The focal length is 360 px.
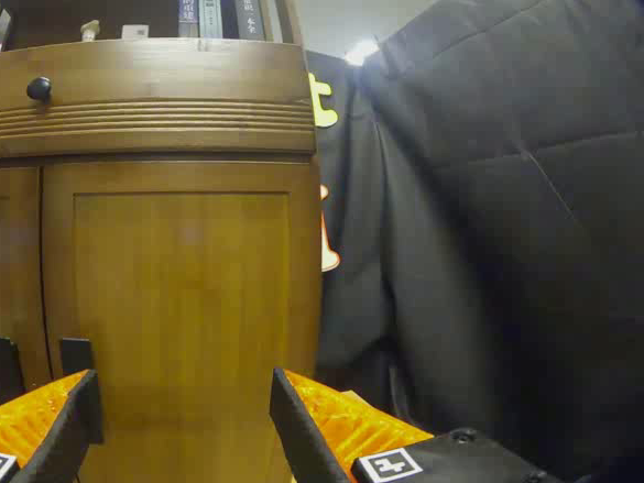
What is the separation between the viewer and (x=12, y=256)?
0.757ft

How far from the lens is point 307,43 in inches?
48.07

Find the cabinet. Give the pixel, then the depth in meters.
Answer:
(98, 284), 0.270 meters

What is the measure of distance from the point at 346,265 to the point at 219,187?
0.849m

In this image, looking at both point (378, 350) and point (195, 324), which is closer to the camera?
point (195, 324)

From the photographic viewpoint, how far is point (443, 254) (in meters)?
0.999

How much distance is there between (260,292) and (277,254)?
0.044 metres

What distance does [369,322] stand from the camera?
110.3 centimetres

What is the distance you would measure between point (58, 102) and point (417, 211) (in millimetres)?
999

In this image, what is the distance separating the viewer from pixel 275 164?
13.06 inches

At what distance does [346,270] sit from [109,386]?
35.29 inches

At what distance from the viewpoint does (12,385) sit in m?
0.215

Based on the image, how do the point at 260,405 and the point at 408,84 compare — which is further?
the point at 408,84

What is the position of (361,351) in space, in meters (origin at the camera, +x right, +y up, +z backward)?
(0.149, -0.391, -1.092)

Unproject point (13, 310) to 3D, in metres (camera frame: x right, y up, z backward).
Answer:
(-0.281, -0.083, -0.233)

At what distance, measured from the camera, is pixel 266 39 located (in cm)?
43.6

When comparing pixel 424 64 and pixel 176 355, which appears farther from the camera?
pixel 424 64

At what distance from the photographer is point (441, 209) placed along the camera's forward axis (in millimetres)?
1005
